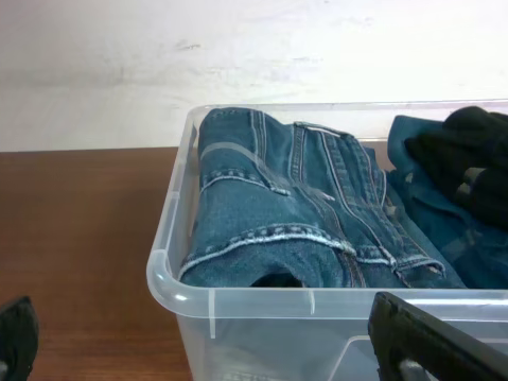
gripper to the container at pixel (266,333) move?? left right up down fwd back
0.033 m to the right, 0.080 m down, 0.064 m forward
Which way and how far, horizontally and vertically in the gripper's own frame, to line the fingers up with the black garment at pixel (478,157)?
0.233 m to the right, 0.030 m down
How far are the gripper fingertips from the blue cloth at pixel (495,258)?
0.264 m
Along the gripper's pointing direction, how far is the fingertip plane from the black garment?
0.204 m
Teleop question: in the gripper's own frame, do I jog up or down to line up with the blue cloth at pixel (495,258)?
down
